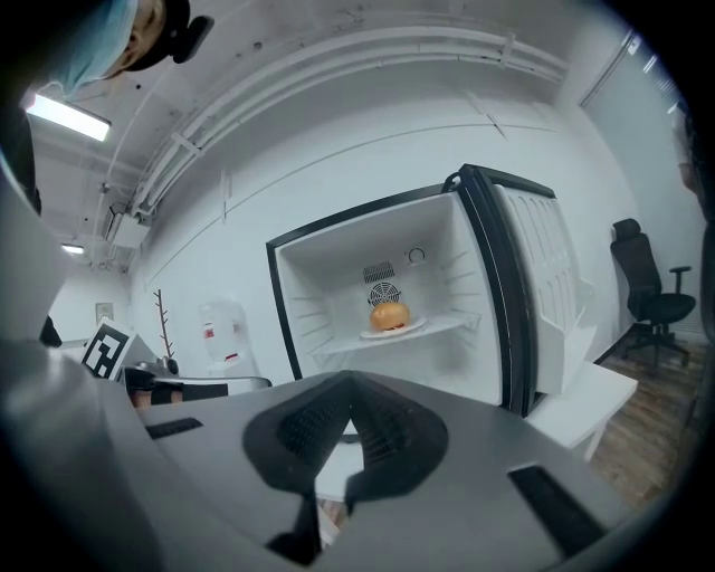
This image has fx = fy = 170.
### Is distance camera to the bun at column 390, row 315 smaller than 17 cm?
no

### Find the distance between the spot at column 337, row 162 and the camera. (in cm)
105.1 cm

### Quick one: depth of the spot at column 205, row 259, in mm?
1336 mm

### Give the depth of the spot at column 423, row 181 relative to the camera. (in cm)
91.4 cm

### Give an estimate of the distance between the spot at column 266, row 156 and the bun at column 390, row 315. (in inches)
67.9 in

